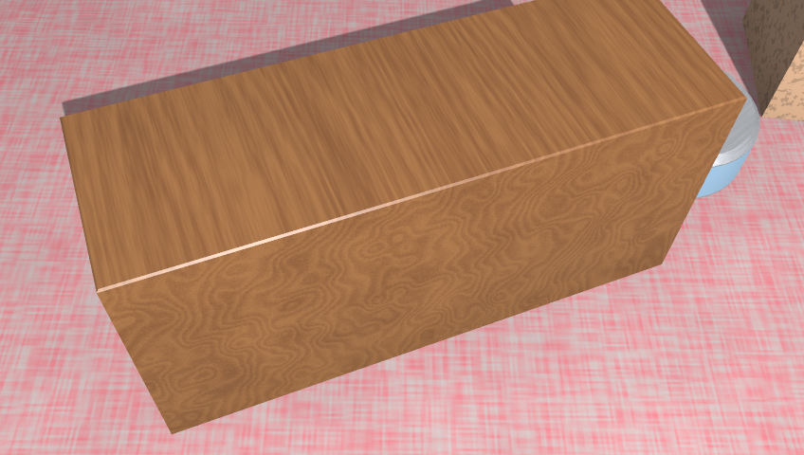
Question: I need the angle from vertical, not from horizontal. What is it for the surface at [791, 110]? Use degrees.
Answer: 0

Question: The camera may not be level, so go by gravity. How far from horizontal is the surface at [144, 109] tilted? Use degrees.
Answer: 0

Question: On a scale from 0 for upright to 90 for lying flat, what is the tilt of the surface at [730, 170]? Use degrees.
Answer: 1

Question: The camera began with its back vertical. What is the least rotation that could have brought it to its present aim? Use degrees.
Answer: 54

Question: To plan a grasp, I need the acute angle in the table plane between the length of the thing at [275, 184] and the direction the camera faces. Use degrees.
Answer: 66

